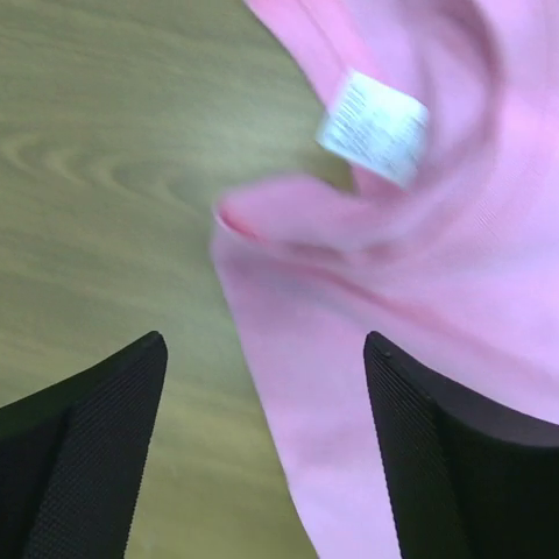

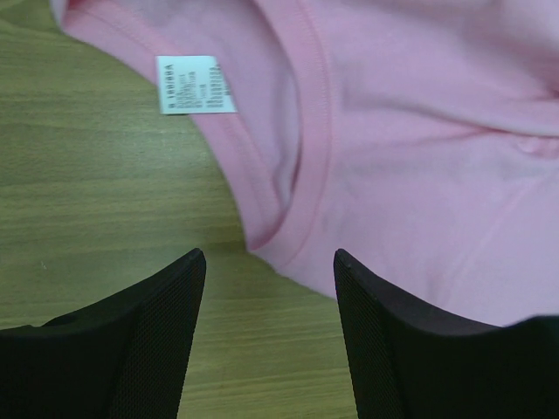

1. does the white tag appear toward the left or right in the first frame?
right
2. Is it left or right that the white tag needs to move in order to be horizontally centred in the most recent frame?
right
